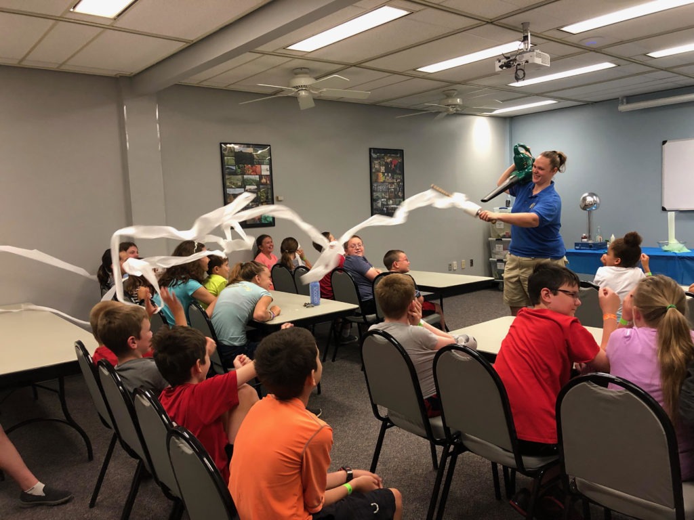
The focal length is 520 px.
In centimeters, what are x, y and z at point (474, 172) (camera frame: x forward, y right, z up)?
(880, 214, 148)

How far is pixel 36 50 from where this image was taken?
425cm

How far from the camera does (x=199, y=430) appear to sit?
76.0 inches

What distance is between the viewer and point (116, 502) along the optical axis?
265cm

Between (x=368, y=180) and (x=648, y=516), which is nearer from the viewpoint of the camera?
(x=648, y=516)

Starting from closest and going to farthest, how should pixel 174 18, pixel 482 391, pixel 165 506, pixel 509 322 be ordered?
pixel 482 391 → pixel 165 506 → pixel 509 322 → pixel 174 18

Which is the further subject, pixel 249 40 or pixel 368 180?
pixel 368 180

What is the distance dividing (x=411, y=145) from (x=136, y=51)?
4.50 metres

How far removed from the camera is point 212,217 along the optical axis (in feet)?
9.67

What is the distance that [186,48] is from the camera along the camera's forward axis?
4438mm

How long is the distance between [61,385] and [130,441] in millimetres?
1403

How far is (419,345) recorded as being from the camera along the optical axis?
7.86 ft

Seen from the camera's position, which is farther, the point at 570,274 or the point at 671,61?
the point at 671,61

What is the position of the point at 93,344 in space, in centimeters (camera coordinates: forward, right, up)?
(319, -155, -52)

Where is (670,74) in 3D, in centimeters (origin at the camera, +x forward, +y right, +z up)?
(632, 391, 225)

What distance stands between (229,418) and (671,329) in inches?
62.6

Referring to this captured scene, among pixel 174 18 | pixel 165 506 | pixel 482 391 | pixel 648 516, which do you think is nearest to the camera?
pixel 648 516

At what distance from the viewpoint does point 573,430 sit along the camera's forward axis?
5.44 ft

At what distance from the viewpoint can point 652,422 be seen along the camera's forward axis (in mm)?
1458

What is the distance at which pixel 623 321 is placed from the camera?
2.23m

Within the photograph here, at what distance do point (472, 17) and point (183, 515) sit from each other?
12.7ft

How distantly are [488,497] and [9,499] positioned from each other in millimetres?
2445

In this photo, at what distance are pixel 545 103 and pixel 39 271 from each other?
279 inches
